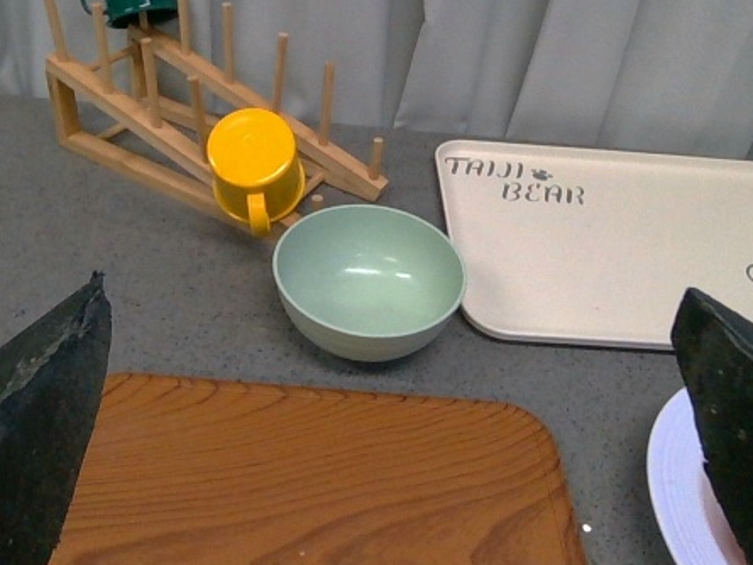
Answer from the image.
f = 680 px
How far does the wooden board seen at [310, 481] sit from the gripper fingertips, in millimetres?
About 322 millimetres straight-line.

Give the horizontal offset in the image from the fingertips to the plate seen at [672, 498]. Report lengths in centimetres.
Close to 18.3 centimetres to the right.

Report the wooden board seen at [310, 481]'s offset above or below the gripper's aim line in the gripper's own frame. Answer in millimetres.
Move 273 millimetres down.

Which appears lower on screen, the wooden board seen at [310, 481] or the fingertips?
In the picture, the wooden board seen at [310, 481] appears lower than the fingertips.

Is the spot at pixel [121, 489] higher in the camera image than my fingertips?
No.

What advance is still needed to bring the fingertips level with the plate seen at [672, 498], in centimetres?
15.5 centimetres from the fingertips.

